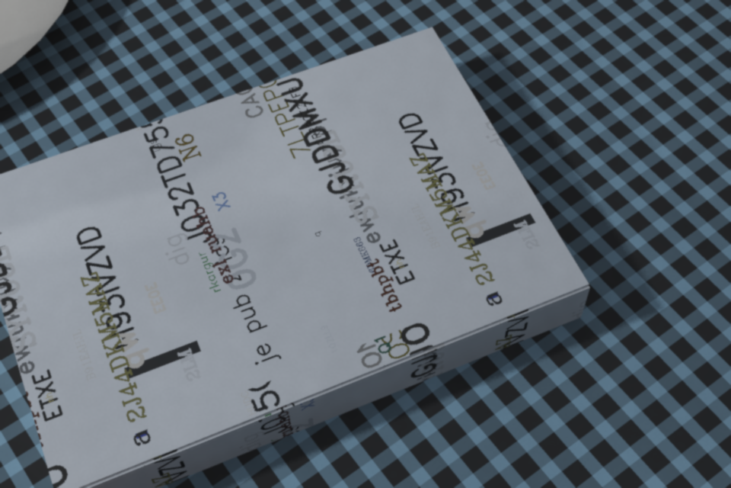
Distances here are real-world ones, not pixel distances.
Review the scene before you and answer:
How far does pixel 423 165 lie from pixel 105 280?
122 mm

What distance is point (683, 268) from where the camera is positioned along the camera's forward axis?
16.49 inches

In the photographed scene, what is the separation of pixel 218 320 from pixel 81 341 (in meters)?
0.047

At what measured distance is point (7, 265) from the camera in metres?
0.399

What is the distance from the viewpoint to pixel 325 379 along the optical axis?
37.4 centimetres

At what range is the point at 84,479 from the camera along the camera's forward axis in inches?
14.07

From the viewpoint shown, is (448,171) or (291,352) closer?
(291,352)

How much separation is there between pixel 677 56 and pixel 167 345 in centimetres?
24.5

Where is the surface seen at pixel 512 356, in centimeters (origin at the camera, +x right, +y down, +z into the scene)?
(5.2, 4.0, 40.2)

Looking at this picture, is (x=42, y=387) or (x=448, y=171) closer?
(x=42, y=387)

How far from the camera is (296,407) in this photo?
1.220 feet

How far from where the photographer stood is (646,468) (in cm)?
37.9

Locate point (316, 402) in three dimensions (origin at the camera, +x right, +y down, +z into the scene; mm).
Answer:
(-16, 53, 375)

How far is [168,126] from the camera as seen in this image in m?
0.430

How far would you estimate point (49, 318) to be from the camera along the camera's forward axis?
388mm

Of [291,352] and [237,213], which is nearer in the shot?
[291,352]

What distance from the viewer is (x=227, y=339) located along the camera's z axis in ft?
1.253

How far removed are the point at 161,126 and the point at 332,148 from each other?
6.7 centimetres

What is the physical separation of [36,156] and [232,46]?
94 millimetres

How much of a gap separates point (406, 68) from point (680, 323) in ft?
0.468

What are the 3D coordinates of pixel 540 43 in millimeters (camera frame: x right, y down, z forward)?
(74, -85, 477)
